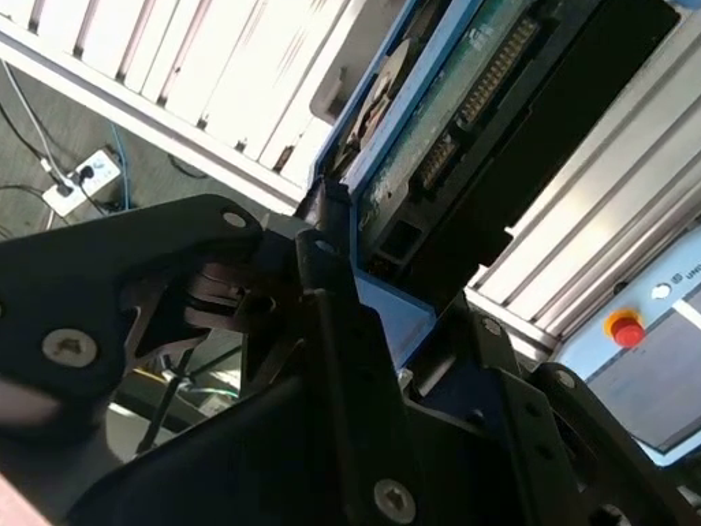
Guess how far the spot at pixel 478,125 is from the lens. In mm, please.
116 millimetres.
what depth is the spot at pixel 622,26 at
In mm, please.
103 millimetres.
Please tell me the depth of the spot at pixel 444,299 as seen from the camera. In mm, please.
132 millimetres.
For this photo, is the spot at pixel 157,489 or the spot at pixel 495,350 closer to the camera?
The spot at pixel 157,489.
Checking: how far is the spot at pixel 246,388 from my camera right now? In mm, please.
104 millimetres.
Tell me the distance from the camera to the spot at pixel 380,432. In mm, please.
73 millimetres.
